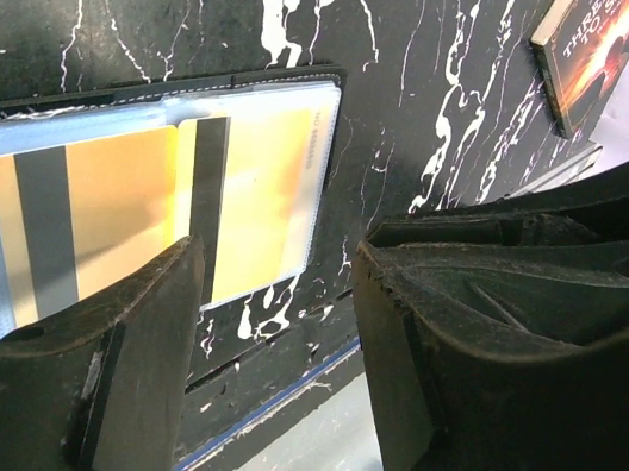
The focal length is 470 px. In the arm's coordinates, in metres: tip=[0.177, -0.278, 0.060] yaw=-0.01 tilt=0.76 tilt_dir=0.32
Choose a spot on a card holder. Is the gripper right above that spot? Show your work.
Card holder: at (226, 140)
Going straight down, the gripper lands at: (212, 198)
Gap right in the picture ~ 0.008 m
Gap up in the picture ~ 0.021 m
Picture right, in the arm's axes = (cos(yaw), sin(yaw)) = (cos(-0.01), sin(-0.01)) = (1.000, -0.010)
Picture up, in the arm's axes = (-sin(yaw), cos(yaw)) = (0.010, 1.000)
Move = gap right * picture right + gap up * picture up = 0.008 * (1.000, -0.010) + 0.021 * (0.010, 1.000) = (0.008, 0.021) m
Goal = tip + move = (0.177, -0.278) + (0.008, 0.021) = (0.185, -0.257) m
Length of the move = sqrt(0.008**2 + 0.021**2) = 0.022 m
Lined up (within 0.02 m)? 0.022 >= 0.02, so no
